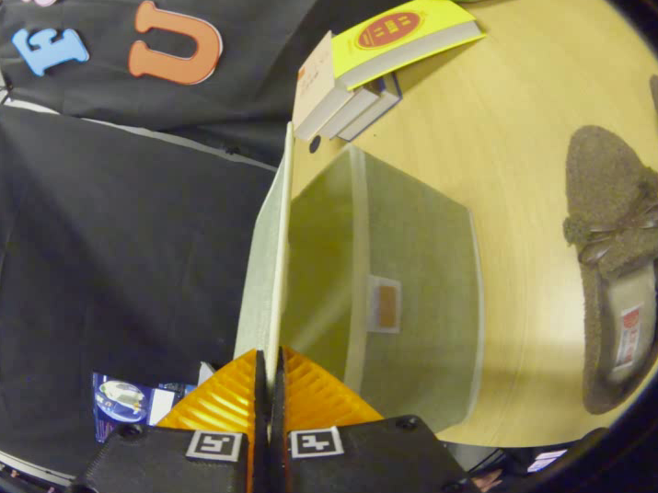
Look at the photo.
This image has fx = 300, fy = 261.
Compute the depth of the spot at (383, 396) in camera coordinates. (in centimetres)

about 16.9 cm

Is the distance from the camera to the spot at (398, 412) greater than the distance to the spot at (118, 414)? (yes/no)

no

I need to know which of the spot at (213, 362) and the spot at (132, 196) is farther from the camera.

the spot at (213, 362)

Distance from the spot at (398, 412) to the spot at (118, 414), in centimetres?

about 108.2 cm

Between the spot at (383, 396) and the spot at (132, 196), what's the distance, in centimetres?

about 114.3 cm

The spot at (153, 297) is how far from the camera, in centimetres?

about 103.4 cm

